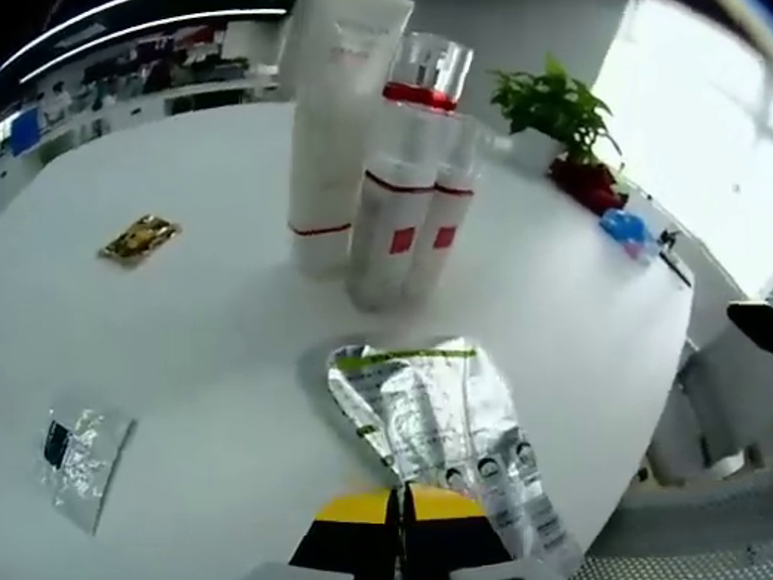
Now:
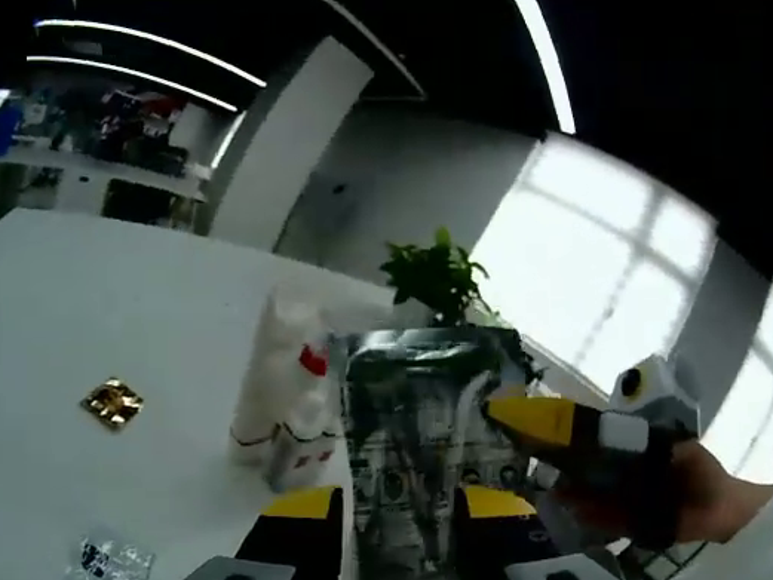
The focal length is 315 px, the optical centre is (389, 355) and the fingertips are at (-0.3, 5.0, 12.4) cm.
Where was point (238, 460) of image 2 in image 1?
[308, 270]
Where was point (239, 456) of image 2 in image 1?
[309, 263]
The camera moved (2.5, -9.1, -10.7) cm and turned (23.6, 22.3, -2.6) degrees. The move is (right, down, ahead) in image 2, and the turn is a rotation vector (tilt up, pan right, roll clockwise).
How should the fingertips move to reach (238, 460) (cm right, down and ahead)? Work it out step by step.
Same point in image 1: (308, 270)
Lens distortion: too large to triangulate
Depth by eye ≈ 28.0 cm
Right of the camera ≈ -15.3 cm
Down from the camera ≈ 10.7 cm
From the fingertips = (right, down, depth) − fingertips = (-15.3, 10.7, 28.0) − (-0.3, 5.0, 12.4) = (-15.0, 5.7, 15.6) cm
If I closed now, would that point be between the fingertips? no
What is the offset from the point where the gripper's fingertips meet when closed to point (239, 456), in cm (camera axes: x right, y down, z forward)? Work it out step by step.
Same point in image 1: (309, 263)
Lens distortion: too large to triangulate
Depth by eye ≈ 27.8 cm
Right of the camera ≈ -15.0 cm
Down from the camera ≈ 10.1 cm
From the fingertips = (right, down, depth) − fingertips = (-15.0, 10.1, 27.8) − (-0.3, 5.0, 12.4) = (-14.7, 5.1, 15.4) cm
If I closed now, would that point be between the fingertips? no
